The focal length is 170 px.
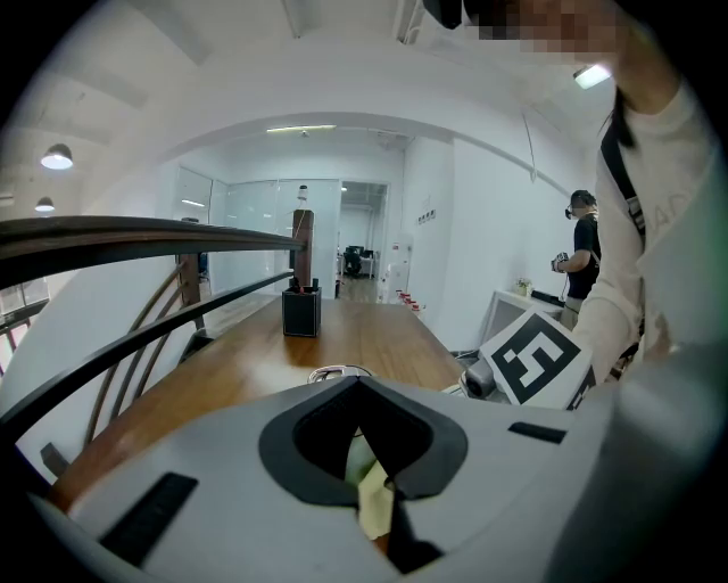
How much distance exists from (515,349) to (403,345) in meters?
0.358

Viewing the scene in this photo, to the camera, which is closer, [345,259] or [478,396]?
[478,396]

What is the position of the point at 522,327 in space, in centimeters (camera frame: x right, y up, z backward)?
(12.6, -2.8, -10.7)

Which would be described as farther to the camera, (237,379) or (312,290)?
(312,290)

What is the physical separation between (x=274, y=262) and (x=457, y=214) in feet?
10.858

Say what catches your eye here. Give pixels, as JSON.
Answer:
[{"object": "lid", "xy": [338, 372]}, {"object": "yellow cloth", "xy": [372, 503]}]

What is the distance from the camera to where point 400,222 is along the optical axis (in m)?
3.431

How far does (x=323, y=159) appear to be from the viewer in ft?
9.759

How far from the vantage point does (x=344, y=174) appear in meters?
3.099

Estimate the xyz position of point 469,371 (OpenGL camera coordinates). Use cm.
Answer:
(9.1, -6.9, -12.8)

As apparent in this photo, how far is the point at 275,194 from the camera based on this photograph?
3.072 meters

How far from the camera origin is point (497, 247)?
1.522 m

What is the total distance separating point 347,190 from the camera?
3.725m

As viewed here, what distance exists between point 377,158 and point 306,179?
1.528m

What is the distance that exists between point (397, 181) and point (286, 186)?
7.646 ft

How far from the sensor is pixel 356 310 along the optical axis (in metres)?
0.691

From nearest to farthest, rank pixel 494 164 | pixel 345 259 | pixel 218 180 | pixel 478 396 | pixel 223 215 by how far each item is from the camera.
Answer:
pixel 478 396
pixel 494 164
pixel 218 180
pixel 223 215
pixel 345 259

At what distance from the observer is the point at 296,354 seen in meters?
0.358
